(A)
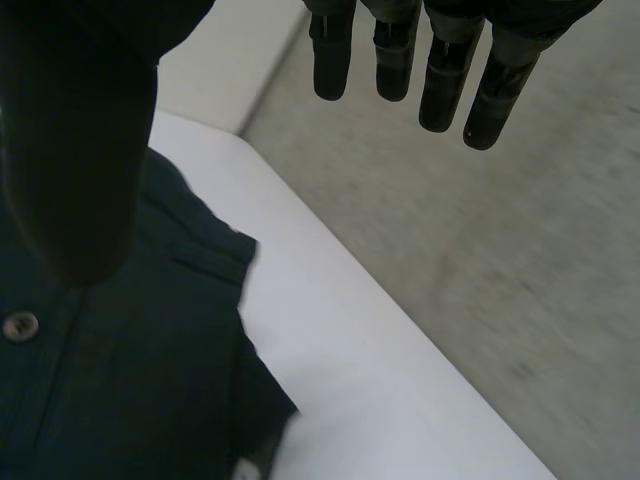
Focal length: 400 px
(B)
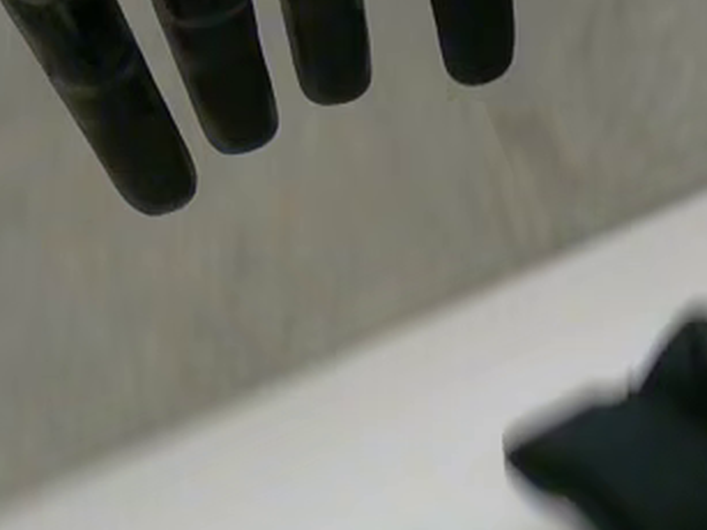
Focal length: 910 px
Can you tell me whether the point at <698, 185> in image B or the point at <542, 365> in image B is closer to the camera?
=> the point at <542, 365> in image B
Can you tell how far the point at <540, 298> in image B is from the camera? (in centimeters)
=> 66.6 centimeters
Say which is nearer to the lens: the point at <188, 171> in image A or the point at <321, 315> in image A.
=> the point at <321, 315> in image A
